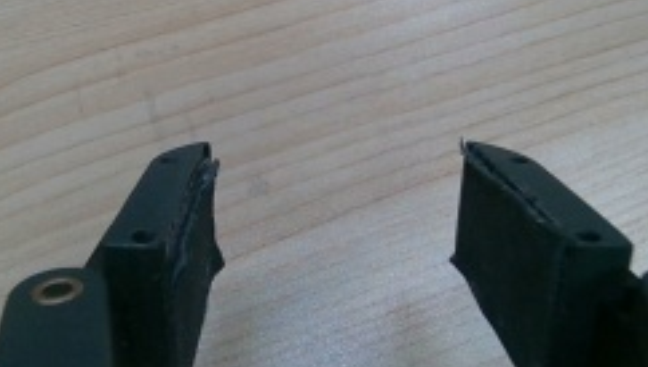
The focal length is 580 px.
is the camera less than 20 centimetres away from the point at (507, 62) yep
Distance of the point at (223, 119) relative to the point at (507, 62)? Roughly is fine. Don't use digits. eight centimetres
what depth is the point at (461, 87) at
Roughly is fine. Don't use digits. sixteen centimetres
